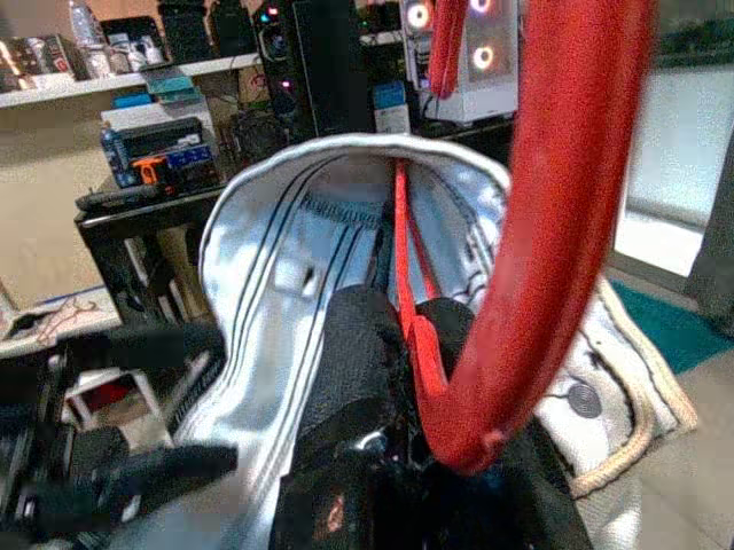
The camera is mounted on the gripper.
In the actual world, the surface at 151,183 is how far from the red hook near 562,206? In centimeters, please.
124.5
In the actual world, the surface at 538,382 is how far from the surface at 90,228? In centimeters, please.
117.7
In the actual world, the surface at 46,383 is how far from the surface at 64,384? In centimeters, please.
0.8
In the actual world, the surface at 115,152 is how far from the surface at 598,24? In centimeters, please.
139.2
What's the depth to the red hook near 562,206? In centimeters, please.
4.7
I need to know if the surface at 46,383 is closer than 40 centimeters to the camera. Return a boolean.
true
Compute the depth of the surface at 64,384 in camera coordinates. In centimeters, please.
22.2
Camera distance of the surface at 151,183? In centimeters, please.
114.2
